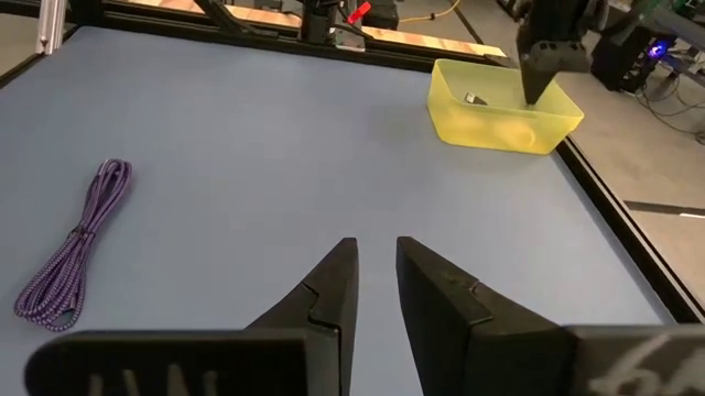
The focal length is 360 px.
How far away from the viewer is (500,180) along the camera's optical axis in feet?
1.429

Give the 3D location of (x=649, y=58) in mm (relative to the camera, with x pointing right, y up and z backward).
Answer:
(2228, 1006, -2618)

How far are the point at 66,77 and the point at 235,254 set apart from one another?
0.358m

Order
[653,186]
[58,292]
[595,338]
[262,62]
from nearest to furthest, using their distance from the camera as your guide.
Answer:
[595,338] < [58,292] < [262,62] < [653,186]

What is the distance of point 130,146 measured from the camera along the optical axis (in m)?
0.377

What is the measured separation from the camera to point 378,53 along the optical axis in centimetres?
61.0

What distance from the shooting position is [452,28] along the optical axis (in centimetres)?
315.2

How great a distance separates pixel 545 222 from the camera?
0.396 metres

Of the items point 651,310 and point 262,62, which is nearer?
point 651,310

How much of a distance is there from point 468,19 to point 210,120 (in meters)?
3.567

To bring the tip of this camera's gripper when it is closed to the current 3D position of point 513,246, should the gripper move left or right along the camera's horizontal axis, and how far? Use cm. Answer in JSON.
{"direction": "right", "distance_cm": 15.8}

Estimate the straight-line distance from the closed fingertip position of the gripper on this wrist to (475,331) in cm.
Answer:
5.1

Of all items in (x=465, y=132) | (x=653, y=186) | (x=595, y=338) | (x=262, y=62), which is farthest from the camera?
(x=653, y=186)

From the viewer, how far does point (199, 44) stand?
1.853ft

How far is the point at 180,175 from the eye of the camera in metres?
0.360

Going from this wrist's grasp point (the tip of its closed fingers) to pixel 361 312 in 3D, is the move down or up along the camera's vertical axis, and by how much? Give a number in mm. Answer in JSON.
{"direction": "down", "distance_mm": 76}

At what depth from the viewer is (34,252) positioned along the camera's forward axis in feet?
0.912

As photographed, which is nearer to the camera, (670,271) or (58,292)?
(58,292)

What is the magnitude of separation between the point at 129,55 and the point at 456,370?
0.602 metres

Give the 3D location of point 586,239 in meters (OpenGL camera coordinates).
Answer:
(0.261, -0.049, -0.388)

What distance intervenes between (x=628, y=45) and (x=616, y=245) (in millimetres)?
3103

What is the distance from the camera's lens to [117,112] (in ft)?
1.362

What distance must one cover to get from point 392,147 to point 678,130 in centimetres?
303.8

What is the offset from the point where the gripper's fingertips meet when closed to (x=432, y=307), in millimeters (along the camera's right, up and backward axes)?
(8, -6, 32)

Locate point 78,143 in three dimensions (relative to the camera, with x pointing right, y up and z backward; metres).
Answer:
(-0.280, 0.053, -0.369)

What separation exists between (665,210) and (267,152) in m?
2.190

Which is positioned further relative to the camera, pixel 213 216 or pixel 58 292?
pixel 213 216
